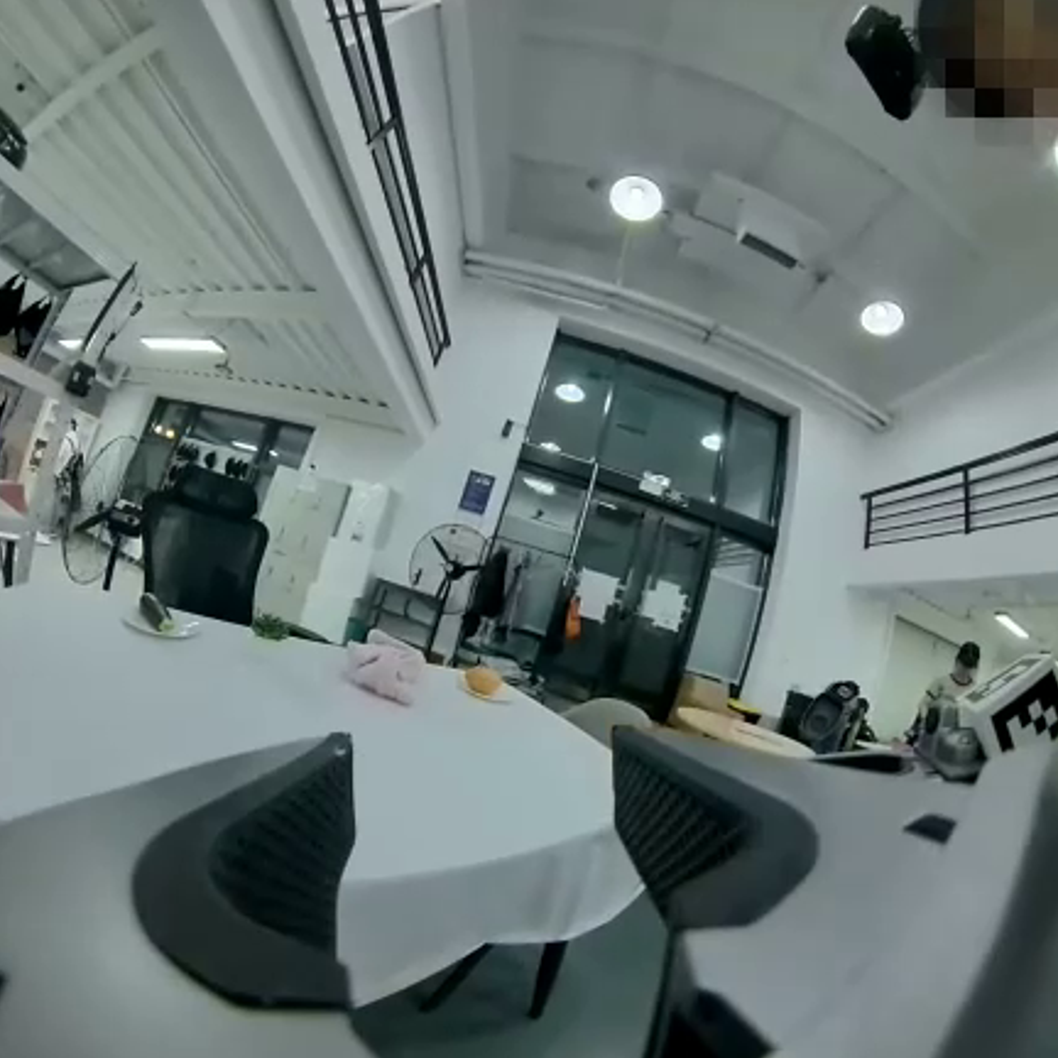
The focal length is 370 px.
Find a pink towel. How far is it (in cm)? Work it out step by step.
Position in the image: (388, 667)
Edges: (349, 650), (417, 678)
Span in pixels = √((417 - 349)² + (678 - 650)²) = 74 px
True span ≈ 14.3 cm
Distance from the camera = focal length · true span / span in pixels = 370 · 14.3 / 74 = 71.5 cm
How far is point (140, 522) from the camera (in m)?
0.970
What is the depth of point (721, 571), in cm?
405.9
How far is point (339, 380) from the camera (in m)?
3.621
